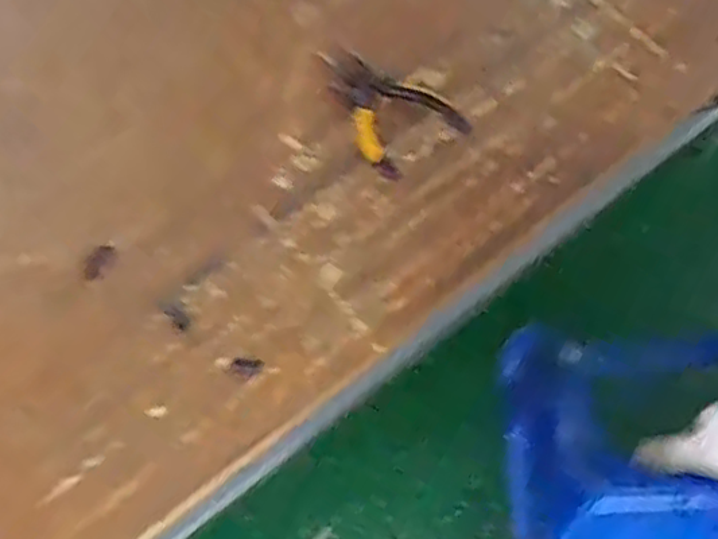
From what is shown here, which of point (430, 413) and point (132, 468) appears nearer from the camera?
point (132, 468)

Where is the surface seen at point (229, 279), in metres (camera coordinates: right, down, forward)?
(-0.105, 0.008, 0.674)

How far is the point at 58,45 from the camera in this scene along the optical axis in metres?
0.781

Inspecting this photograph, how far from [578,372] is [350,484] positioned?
1.808 ft

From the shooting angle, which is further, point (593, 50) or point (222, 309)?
point (593, 50)

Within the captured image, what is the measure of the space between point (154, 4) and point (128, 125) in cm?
12.3

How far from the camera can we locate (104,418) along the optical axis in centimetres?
64.0

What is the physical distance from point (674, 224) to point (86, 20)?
795 mm

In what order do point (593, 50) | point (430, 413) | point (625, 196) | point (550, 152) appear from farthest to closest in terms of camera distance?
1. point (430, 413)
2. point (625, 196)
3. point (593, 50)
4. point (550, 152)

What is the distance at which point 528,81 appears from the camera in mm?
774

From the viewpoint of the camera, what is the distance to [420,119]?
737mm

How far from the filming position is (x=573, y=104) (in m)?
0.777

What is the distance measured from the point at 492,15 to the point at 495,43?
68 mm

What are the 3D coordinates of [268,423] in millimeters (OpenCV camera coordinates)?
(-70, 120, 643)

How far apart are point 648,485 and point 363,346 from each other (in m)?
0.284

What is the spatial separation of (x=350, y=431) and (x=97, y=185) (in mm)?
843

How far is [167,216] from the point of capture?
732 mm

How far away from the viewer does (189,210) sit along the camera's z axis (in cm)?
73.4

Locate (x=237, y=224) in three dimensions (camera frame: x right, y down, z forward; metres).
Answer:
(-0.104, -0.039, 0.708)

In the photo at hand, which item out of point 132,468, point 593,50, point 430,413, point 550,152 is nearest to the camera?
point 132,468

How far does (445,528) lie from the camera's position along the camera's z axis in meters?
1.346

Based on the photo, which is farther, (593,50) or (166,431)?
(593,50)

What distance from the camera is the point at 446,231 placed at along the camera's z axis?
2.338 ft
